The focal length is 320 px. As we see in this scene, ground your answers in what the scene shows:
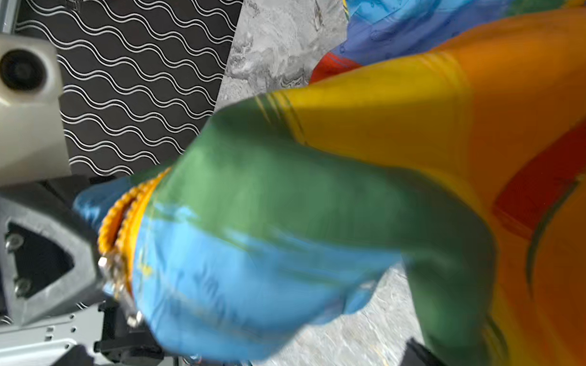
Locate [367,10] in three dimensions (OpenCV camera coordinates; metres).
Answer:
(0.064, -0.147, 0.302)

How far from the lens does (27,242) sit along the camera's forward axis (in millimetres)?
142

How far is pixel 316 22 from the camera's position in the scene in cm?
42.0

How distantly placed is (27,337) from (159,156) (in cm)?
39.7

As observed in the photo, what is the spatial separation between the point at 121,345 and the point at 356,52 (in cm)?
41.2

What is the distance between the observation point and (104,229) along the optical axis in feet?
0.377

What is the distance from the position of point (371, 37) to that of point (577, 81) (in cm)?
17.5

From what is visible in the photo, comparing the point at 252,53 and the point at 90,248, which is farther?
the point at 252,53

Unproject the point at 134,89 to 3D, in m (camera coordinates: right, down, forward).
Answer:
(-0.331, -0.181, 0.621)

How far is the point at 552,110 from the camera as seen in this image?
0.143 m

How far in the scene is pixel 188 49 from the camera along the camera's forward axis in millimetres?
668

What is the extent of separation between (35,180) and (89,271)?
98mm

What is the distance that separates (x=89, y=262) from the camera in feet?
0.380

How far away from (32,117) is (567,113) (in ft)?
0.828

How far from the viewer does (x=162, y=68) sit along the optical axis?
0.645m

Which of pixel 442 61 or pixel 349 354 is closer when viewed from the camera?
pixel 442 61

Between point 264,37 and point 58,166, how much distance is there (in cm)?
43.0

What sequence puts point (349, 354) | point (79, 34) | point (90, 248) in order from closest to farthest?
point (90, 248) < point (349, 354) < point (79, 34)

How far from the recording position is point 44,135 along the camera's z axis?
6.61 inches

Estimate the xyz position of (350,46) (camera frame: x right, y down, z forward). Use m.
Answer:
(0.050, -0.119, 0.307)

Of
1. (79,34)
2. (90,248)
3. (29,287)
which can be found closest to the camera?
(90,248)

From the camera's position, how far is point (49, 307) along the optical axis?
130mm
